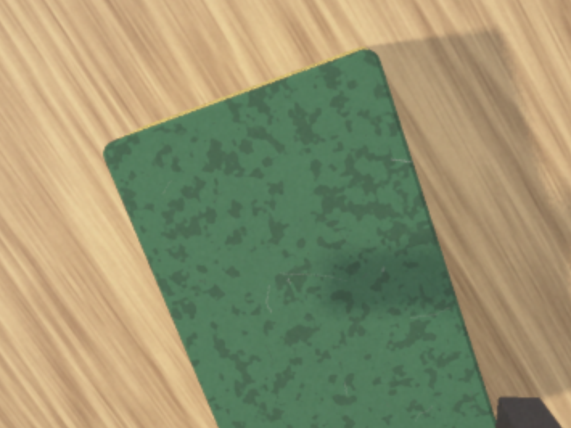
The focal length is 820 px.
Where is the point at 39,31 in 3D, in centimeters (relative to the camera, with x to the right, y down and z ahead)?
(-6.7, -4.9, 23.2)

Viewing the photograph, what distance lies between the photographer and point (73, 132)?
0.777 ft

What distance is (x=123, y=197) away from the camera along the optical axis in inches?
7.86

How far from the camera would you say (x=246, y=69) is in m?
0.23

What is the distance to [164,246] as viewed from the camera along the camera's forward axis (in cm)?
20.1

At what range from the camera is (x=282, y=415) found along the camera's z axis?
8.23 inches

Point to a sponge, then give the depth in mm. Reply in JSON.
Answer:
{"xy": [308, 282], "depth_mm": 201}

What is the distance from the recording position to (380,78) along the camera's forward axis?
190mm

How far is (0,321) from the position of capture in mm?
250

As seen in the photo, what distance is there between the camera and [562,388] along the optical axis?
24.3 cm
